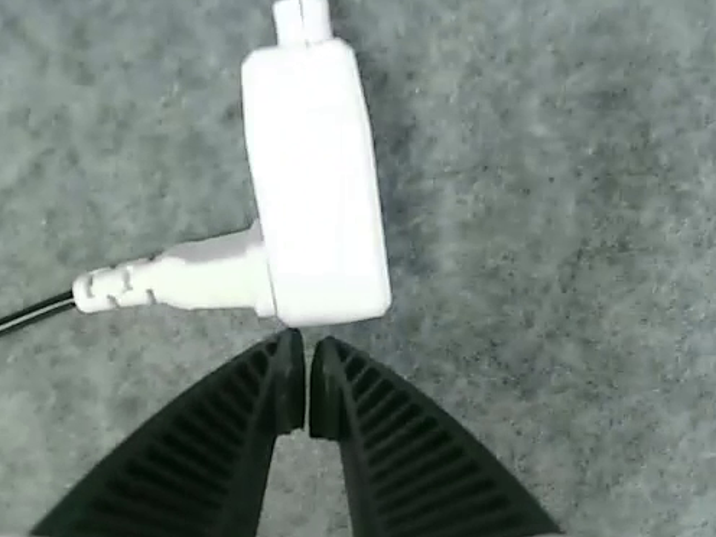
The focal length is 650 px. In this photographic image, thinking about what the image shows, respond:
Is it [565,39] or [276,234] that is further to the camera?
[565,39]

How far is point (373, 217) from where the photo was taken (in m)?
0.12

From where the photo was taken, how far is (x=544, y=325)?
16.5cm

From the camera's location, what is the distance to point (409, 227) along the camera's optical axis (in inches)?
5.79

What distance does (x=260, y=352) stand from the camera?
0.391 ft

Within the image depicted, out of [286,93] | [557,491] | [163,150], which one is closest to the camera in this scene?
[286,93]

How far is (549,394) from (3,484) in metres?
0.13

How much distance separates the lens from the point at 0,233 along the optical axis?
12.5 centimetres

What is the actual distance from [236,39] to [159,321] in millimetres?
60

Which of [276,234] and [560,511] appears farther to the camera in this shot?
[560,511]

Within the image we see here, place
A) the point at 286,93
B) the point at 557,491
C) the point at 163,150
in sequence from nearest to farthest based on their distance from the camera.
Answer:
1. the point at 286,93
2. the point at 163,150
3. the point at 557,491

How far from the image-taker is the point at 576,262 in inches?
6.37

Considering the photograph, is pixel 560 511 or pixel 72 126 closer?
pixel 72 126

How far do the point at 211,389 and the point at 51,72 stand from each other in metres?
0.07

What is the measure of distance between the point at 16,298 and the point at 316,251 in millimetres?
62

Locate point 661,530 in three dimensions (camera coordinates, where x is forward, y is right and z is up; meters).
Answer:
(0.201, 0.092, -0.079)

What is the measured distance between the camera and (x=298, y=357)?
0.401 feet

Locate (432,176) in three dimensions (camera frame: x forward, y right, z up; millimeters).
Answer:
(145, 17, 21)

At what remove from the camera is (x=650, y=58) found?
15.0 cm

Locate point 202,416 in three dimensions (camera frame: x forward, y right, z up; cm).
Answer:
(10.2, -2.4, -2.3)

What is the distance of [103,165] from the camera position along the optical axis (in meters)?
0.13

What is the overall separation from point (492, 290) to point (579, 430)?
0.05 meters

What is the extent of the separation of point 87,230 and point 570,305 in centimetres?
11.5
